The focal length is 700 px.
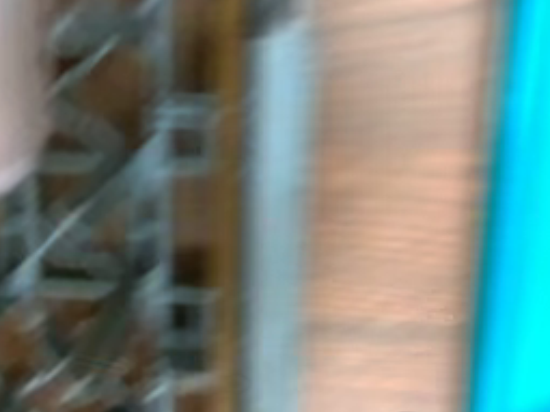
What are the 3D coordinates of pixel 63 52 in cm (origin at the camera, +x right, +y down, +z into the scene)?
(-7.8, -5.7, 25.8)

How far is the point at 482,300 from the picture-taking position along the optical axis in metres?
0.294

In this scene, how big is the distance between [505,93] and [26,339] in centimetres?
21.6

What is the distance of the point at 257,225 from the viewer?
18.1 cm

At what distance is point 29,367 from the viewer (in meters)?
0.293

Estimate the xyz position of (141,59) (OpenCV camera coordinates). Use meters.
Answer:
(-0.050, -0.055, 0.259)

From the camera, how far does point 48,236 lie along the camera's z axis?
0.902 feet

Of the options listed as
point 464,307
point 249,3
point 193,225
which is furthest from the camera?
point 464,307

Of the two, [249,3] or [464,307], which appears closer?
[249,3]

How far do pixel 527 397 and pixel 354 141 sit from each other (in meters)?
0.135

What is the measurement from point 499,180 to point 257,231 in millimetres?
136

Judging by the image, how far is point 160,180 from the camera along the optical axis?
0.875 ft

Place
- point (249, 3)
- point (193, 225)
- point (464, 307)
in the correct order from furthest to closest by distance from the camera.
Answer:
point (464, 307) > point (193, 225) > point (249, 3)

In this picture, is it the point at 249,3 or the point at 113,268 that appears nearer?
the point at 249,3

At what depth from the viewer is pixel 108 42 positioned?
0.845ft

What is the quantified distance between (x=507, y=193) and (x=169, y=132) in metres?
0.134

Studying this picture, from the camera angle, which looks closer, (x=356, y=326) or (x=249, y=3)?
(x=249, y=3)

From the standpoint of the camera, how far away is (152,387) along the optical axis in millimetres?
290

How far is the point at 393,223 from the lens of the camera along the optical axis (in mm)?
286

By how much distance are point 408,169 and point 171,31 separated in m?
0.107

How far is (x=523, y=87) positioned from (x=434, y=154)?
4.1cm

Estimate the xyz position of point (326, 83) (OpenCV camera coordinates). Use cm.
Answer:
(2.0, -4.8, 27.2)

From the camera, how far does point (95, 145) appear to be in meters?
0.266
